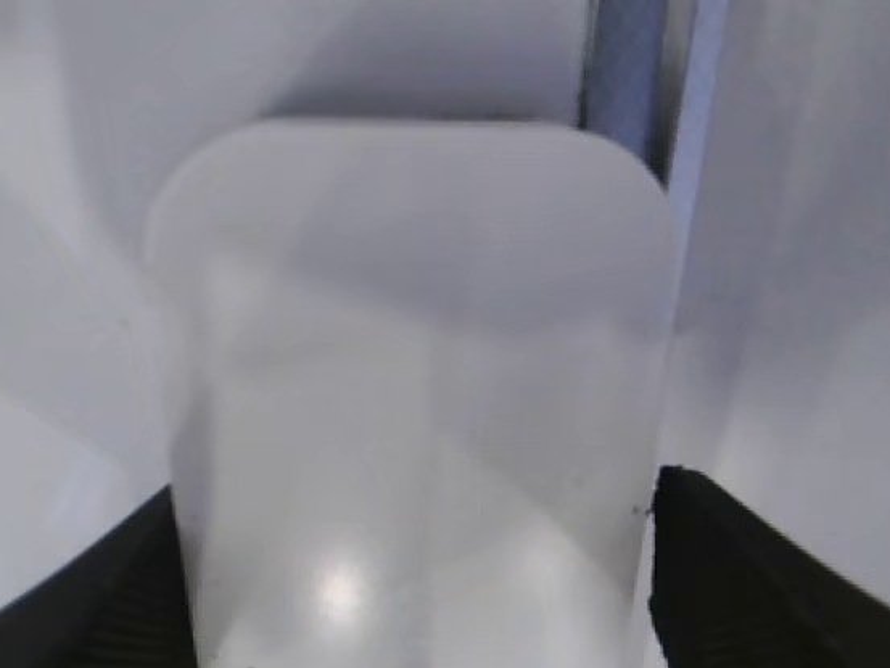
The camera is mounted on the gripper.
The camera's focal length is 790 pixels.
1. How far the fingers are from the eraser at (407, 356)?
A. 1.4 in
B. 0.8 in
A
